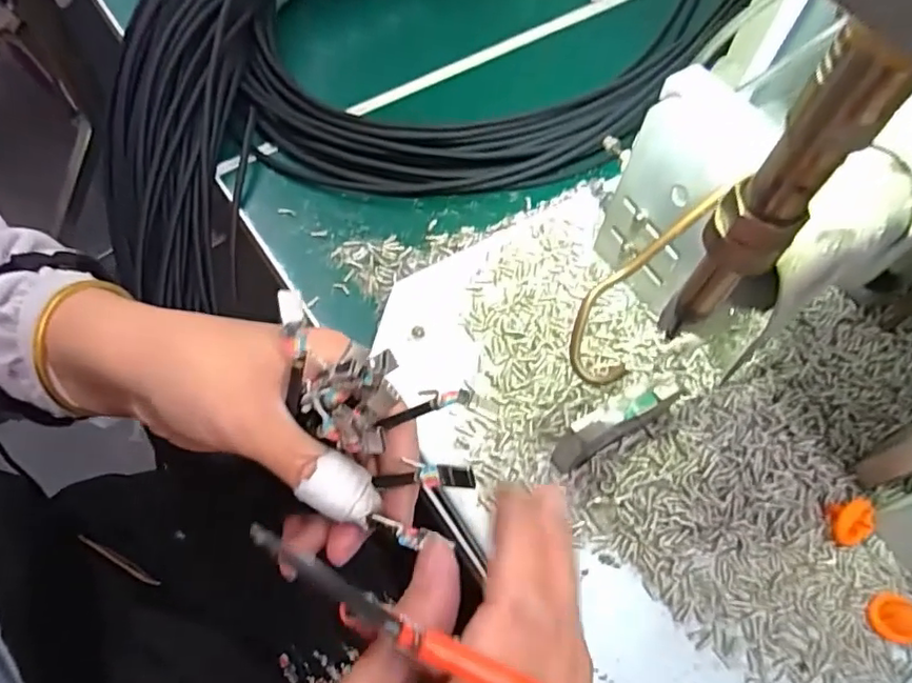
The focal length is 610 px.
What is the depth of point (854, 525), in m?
0.257
